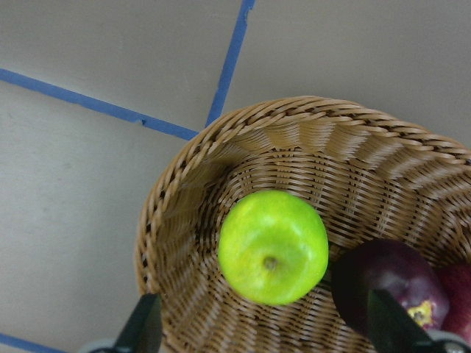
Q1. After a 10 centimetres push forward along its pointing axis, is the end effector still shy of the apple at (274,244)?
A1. No.

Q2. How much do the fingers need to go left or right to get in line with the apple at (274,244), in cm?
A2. 1.3 to the right

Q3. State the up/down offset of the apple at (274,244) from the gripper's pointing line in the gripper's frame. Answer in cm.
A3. 0.5 up

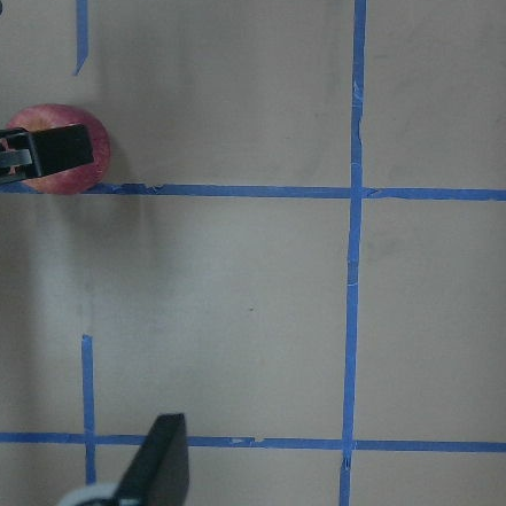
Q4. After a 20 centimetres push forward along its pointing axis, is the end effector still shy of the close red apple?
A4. Yes.

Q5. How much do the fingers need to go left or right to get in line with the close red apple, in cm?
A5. 22.3 to the left

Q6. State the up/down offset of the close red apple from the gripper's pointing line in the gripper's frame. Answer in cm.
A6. 11.9 up

